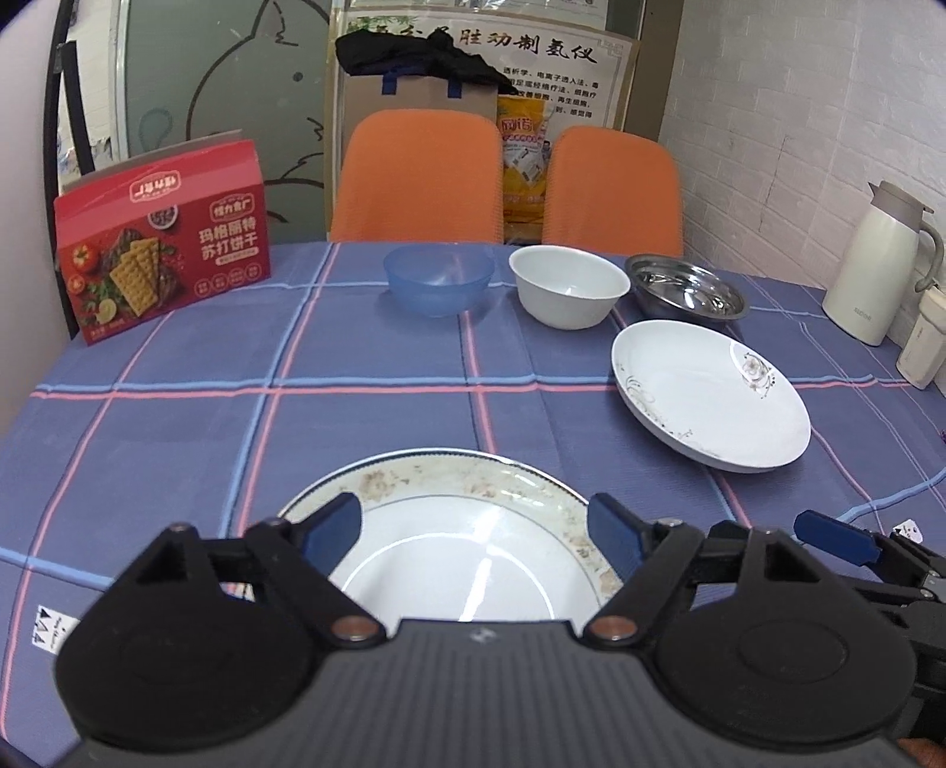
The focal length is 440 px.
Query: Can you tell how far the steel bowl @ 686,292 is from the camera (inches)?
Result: About 17.7 in.
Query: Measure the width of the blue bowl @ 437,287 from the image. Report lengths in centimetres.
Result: About 8.7 cm.
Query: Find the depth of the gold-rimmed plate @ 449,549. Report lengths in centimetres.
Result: About 20.3 cm.
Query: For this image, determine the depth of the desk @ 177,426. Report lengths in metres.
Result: About 0.249 m.
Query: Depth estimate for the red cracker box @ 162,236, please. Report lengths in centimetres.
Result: About 31.0 cm.
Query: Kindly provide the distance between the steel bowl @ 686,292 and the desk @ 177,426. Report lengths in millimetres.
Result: About 500 mm.
